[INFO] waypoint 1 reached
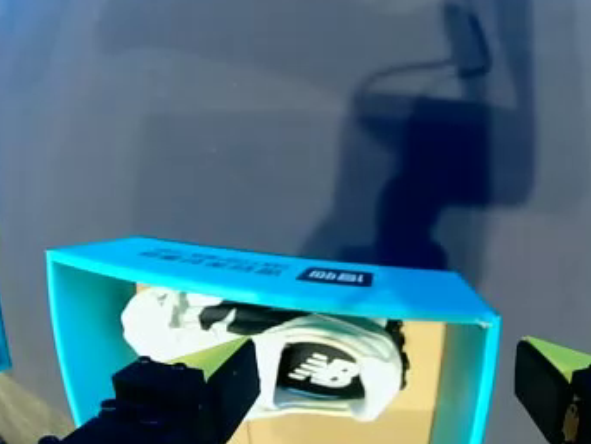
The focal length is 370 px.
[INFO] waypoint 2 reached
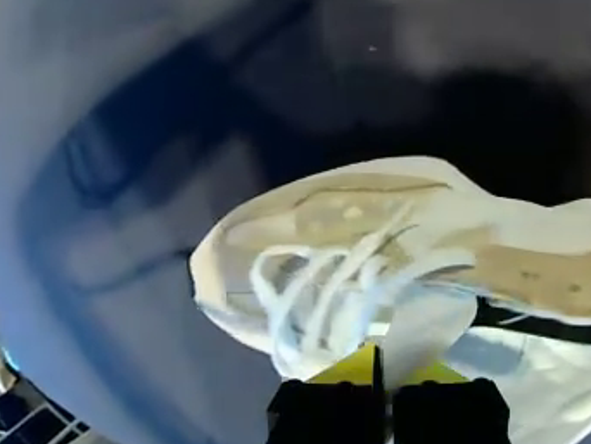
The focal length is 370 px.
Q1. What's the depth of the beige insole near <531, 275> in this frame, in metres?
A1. 0.090 metres

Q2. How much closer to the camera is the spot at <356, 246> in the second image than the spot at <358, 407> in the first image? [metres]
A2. 0.138 metres

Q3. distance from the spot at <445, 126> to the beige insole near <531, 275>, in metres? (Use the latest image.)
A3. 0.110 metres

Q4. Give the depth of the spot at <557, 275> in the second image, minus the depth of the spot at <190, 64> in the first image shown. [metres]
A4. -0.304 metres

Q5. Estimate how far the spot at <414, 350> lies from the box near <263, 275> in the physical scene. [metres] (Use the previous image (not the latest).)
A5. 0.175 metres

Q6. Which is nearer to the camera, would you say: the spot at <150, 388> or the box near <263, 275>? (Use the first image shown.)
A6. the spot at <150, 388>

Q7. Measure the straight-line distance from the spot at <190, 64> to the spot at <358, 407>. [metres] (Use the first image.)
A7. 0.392 metres

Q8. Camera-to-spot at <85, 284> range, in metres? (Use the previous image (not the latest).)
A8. 0.332 metres

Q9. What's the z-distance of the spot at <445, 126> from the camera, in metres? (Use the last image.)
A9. 0.176 metres

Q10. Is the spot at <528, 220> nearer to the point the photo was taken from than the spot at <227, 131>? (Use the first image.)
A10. yes

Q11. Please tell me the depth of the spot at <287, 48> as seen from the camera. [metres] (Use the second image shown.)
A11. 0.200 metres

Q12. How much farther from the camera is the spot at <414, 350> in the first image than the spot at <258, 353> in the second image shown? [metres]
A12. 0.078 metres

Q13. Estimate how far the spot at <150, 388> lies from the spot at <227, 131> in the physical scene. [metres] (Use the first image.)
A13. 0.336 metres

